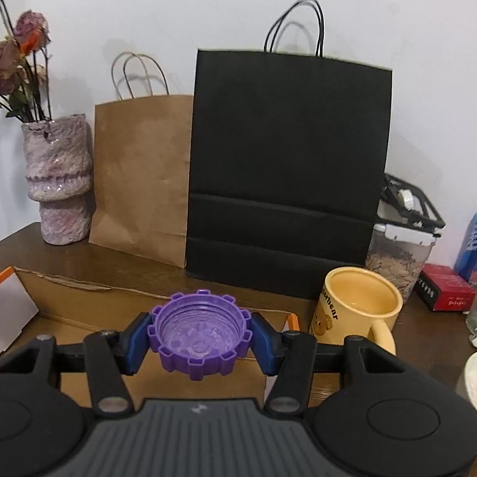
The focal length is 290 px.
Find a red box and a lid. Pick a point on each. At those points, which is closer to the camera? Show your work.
Red box: pixel (442, 290), depth ≈ 32.5 cm
Lid: pixel (198, 333), depth ≈ 13.6 cm
Compare the depths: 13.6 < 32.5
Closer: lid
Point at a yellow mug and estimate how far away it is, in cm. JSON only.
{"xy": [340, 317], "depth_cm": 26.0}
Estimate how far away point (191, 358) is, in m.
0.116
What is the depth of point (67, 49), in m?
0.442
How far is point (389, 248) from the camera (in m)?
0.335
